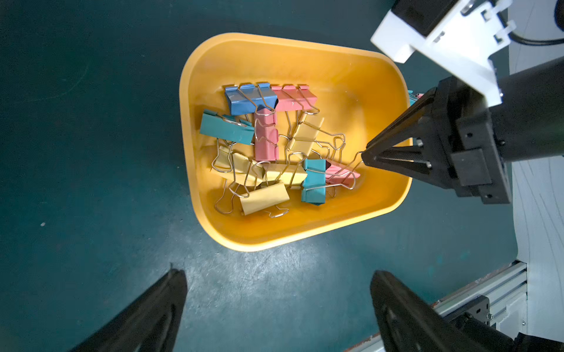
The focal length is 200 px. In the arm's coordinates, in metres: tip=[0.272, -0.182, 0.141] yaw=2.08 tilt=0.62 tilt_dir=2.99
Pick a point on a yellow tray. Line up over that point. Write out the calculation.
Yellow tray: at (355, 79)
Going straight down, the gripper lands at: (245, 239)
Gap right in the picture ≈ 0.147 m
Gap up in the picture ≈ 0.156 m
Picture right, in the arm's axes = (cos(yaw), sin(yaw)) = (cos(2.08), sin(2.08)) = (-0.487, 0.873)
Picture up, in the arm's axes = (-sin(yaw), cos(yaw)) = (-0.873, -0.487)
Move = gap right × picture right + gap up × picture up = 0.147 × (-0.487, 0.873) + 0.156 × (-0.873, -0.487) = (-0.208, 0.052) m
Target = tip + move = (0.272, -0.182) + (-0.208, 0.052) = (0.064, -0.130) m
Length of the move = √((-0.208)² + 0.052²) = 0.214 m
Lined up to begin with (within 0.02 m)? 0.214 ≥ 0.02, so no
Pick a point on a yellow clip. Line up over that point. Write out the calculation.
Yellow clip: at (241, 162)
Going straight down, the gripper lands at: (245, 239)
Gap right in the picture ≈ 0.008 m (as if seen from straight overhead; perspective puts the point's pixel left of the landing spot)
Gap up in the picture ≈ 0.060 m
Picture right, in the arm's axes = (cos(yaw), sin(yaw)) = (cos(2.08), sin(2.08)) = (-0.487, 0.873)
Picture up, in the arm's axes = (-sin(yaw), cos(yaw)) = (-0.873, -0.487)
Move = gap right × picture right + gap up × picture up = 0.008 × (-0.487, 0.873) + 0.060 × (-0.873, -0.487) = (-0.056, -0.022) m
Target = tip + move = (0.272, -0.182) + (-0.056, -0.022) = (0.216, -0.204) m
Length of the move = √((-0.056)² + (-0.022)²) = 0.060 m
Lined up to begin with (within 0.02 m)? 0.060 ≥ 0.02, so no
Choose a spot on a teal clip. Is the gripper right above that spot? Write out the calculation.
Teal clip: at (220, 126)
Going straight down, the gripper lands at: (245, 239)
Gap right in the picture ≈ -0.014 m
Gap up in the picture ≈ 0.090 m
Picture right, in the arm's axes = (cos(yaw), sin(yaw)) = (cos(2.08), sin(2.08)) = (-0.487, 0.873)
Picture up, in the arm's axes = (-sin(yaw), cos(yaw)) = (-0.873, -0.487)
Move = gap right × picture right + gap up × picture up = -0.014 × (-0.487, 0.873) + 0.090 × (-0.873, -0.487) = (-0.072, -0.056) m
Target = tip + move = (0.272, -0.182) + (-0.072, -0.056) = (0.200, -0.238) m
Length of the move = √((-0.072)² + (-0.056)²) = 0.091 m
Lined up (within 0.02 m)? 0.091 ≥ 0.02, so no
